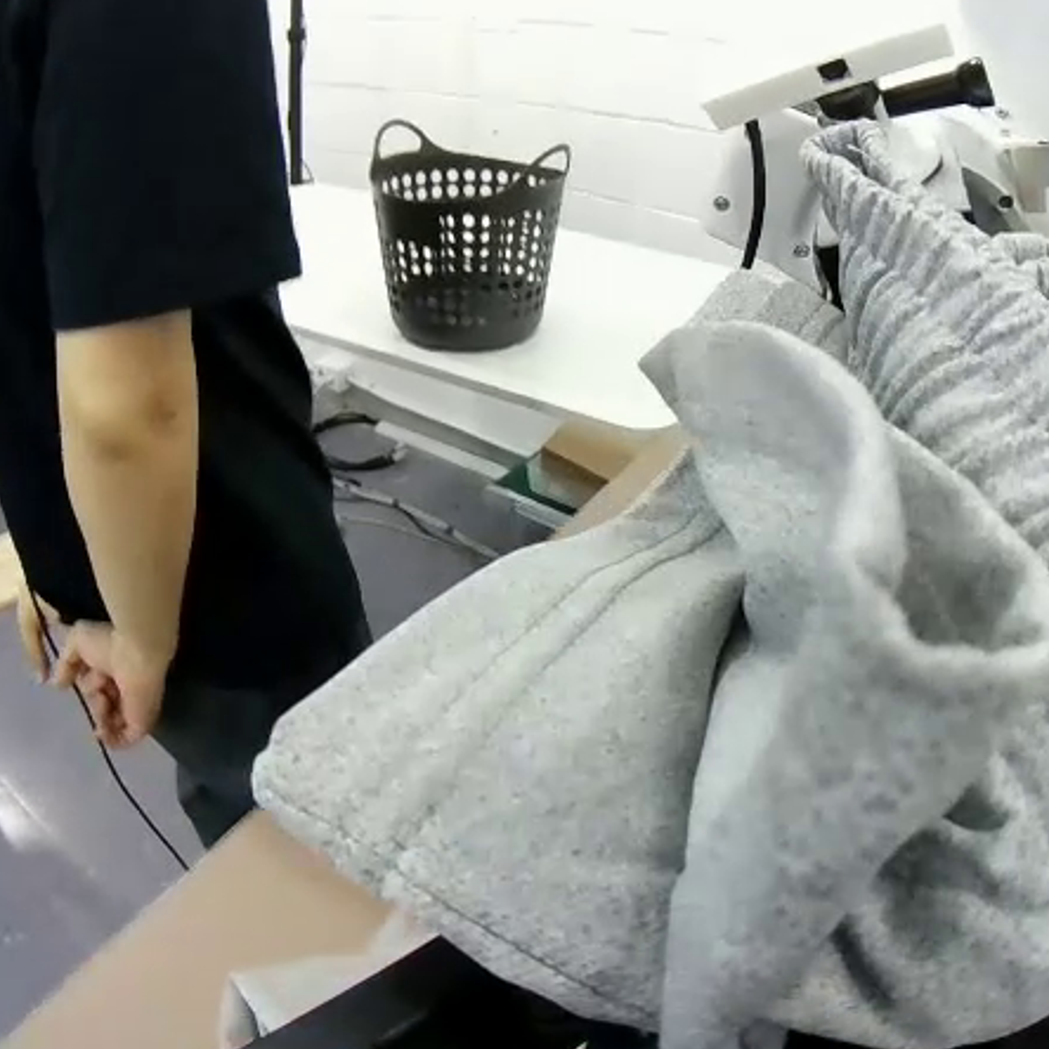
Camera-to-dark perforated basket at (x=464, y=218) range?
1. 90.9 cm
2. 171.8 cm

1

Camera-to-grey ribbed cloth at (x=920, y=719) range?
1. 13.4 cm
2. 27.3 cm
3. 6.6 cm

3

For my lab report, what is the width of the dark perforated basket at (x=464, y=218)?
1. 7.2 cm
2. 12.2 cm
3. 20.8 cm

3

What is the Euclidean distance between the grey ribbed cloth at (x=920, y=719) and the dark perforated basket at (x=464, y=218)?
1. 93.0 cm
2. 203.4 cm
3. 445.0 cm

1

